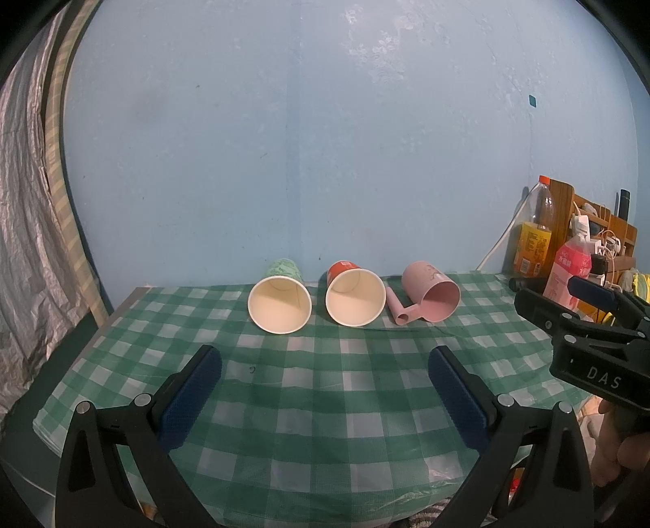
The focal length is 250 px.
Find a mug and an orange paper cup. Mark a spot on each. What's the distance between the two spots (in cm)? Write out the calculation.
Mug: at (436, 301), depth ~ 39.4 cm
Orange paper cup: at (355, 297), depth ~ 38.3 cm
Offset across the image ~ 14.4 cm
Depth offset = 39.4 - 38.3 = 1.1 cm
Total distance = sqrt(offset across the image**2 + depth offset**2) = sqrt(14.4**2 + 1.1**2) = 14.4 cm
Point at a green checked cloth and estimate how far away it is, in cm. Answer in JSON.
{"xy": [326, 424], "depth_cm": 21.6}
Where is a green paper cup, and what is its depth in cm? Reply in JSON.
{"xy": [278, 301], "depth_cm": 37.7}
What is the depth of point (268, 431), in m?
0.204
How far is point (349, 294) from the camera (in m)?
0.382
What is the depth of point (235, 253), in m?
0.453
